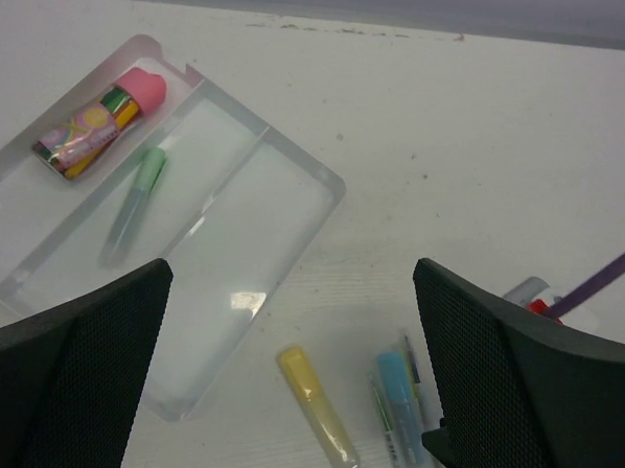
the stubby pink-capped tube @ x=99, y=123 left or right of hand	Left.
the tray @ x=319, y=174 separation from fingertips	0.29 m.
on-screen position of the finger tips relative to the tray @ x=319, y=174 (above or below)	Below.
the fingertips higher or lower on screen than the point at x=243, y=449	Higher.
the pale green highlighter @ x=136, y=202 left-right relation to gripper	Left.
